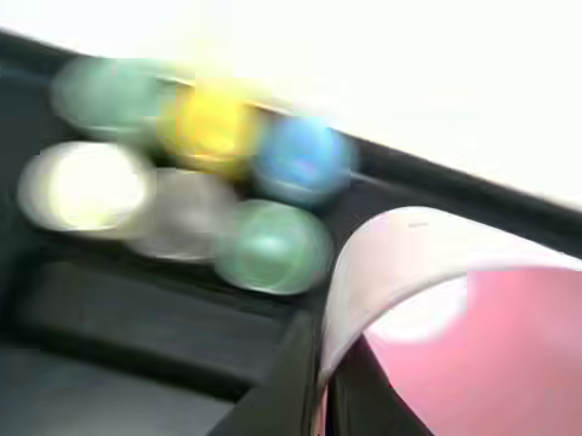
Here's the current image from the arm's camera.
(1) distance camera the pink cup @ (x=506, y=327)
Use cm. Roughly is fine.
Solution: 13 centimetres
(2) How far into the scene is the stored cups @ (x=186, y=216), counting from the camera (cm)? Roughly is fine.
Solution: 33 centimetres
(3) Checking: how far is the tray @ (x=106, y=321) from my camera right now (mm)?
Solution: 365 millimetres
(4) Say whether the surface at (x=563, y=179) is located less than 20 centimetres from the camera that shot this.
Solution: no
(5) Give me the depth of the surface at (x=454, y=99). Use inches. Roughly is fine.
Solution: 12 inches
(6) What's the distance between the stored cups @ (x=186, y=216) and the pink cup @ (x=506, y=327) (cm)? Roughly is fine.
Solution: 26 centimetres
